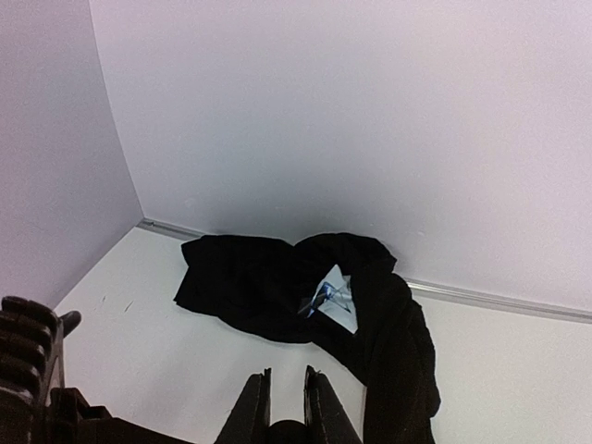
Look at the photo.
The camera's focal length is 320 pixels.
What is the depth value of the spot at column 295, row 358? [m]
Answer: about 0.423 m
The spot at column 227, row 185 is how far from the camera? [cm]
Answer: about 58.2 cm
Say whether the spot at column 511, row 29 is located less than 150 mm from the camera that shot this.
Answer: nope
